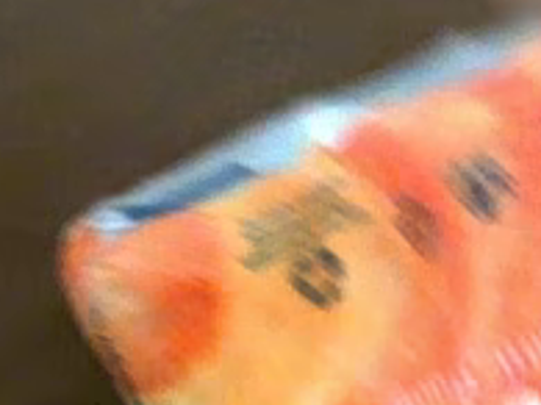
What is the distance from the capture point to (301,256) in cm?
8.0

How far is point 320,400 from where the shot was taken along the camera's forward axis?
0.078 meters

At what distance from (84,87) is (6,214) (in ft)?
0.054

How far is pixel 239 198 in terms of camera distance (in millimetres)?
81

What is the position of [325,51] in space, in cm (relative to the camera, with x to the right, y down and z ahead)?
(0.6, -1.7, 10.6)

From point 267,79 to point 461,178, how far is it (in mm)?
28

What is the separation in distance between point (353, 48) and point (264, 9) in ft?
0.037

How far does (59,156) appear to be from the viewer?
97mm

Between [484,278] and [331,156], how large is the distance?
0.69 inches

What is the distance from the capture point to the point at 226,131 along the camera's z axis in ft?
0.338

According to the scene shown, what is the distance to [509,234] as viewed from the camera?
8.6 centimetres

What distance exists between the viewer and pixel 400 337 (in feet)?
0.266

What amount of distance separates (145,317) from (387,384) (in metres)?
0.022

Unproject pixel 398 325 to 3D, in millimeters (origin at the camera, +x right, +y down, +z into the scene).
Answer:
(11, 11, 81)

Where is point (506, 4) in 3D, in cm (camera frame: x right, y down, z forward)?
(2.7, -2.3, 11.3)

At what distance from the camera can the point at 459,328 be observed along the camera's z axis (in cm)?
8.3

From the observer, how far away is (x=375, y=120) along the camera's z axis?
0.283 feet

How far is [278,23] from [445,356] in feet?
0.141
